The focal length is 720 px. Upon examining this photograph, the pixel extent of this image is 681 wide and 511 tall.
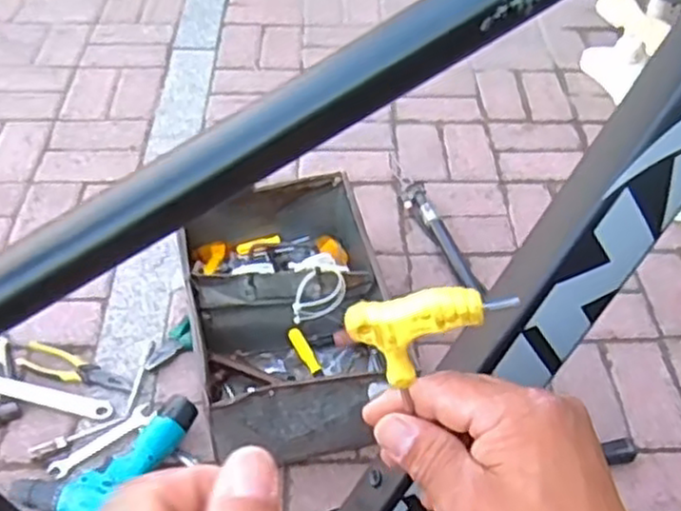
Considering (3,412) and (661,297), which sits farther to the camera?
(661,297)

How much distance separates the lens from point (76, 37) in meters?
1.681

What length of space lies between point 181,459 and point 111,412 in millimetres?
134

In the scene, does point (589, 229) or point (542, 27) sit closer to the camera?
point (589, 229)

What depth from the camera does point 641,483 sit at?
3.142ft

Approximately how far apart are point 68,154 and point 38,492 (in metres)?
0.712

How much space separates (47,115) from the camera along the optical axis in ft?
4.902

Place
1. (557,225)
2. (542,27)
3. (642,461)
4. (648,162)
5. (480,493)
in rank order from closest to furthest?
(480,493)
(648,162)
(557,225)
(642,461)
(542,27)

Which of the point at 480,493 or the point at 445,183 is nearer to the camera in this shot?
the point at 480,493

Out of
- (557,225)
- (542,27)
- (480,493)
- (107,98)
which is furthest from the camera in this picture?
(542,27)

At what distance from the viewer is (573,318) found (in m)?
0.390

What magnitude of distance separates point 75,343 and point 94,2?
0.996 metres

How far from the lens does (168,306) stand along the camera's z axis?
1.171 meters

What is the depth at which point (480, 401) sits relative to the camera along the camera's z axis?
11.67 inches

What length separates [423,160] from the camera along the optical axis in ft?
4.671

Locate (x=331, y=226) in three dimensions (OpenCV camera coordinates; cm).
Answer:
(-1.4, -4.6, 119.4)

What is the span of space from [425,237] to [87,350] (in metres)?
0.584

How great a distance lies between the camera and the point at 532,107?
1537mm

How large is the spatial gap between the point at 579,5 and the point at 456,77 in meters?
0.383

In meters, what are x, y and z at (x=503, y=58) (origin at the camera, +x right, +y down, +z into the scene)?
(0.397, -0.475, 1.768)

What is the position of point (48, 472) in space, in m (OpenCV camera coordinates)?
(-0.390, 0.291, 0.969)

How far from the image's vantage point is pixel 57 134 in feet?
4.794

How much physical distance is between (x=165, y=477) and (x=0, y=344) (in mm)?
966
